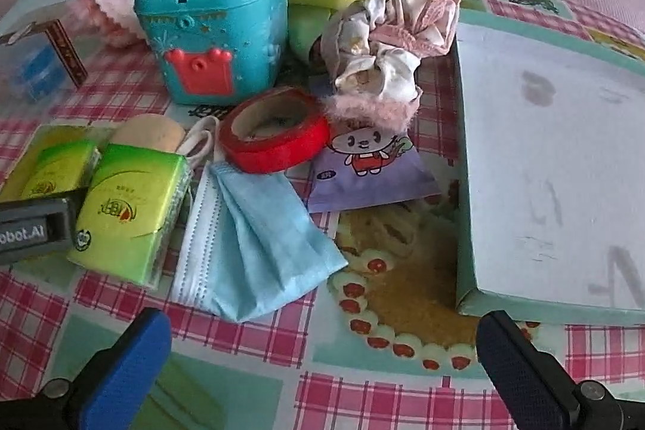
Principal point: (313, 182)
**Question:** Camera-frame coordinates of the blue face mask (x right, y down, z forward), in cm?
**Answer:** (-3.0, 1.9, 15.1)

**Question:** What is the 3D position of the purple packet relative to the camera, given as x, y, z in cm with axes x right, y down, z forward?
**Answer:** (2.0, -1.6, 17.5)

